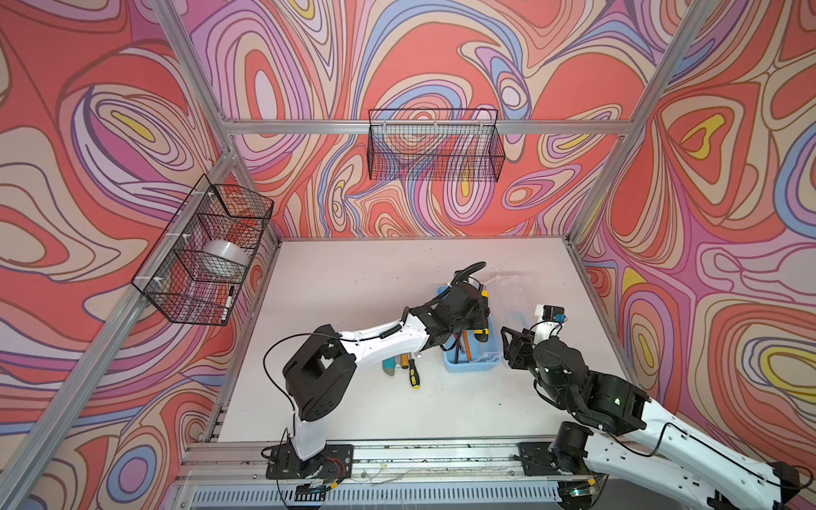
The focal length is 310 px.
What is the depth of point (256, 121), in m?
0.907
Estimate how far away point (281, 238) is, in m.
1.270
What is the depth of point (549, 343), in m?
0.534
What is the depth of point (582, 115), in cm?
92.9
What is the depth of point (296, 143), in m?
0.979
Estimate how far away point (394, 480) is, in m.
0.726
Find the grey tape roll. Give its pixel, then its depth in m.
(225, 260), 0.712 m
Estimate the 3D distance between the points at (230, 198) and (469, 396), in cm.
93.3
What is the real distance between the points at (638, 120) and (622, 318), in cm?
59.4
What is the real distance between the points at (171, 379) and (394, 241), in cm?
82.2
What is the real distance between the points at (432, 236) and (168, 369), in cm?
93.2
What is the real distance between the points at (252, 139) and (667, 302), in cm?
126.3
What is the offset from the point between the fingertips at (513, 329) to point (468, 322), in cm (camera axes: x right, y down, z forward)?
-10.1, -1.4, 0.8
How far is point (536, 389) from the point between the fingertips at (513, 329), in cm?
14.6
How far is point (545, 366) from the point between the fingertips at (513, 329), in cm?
21.9
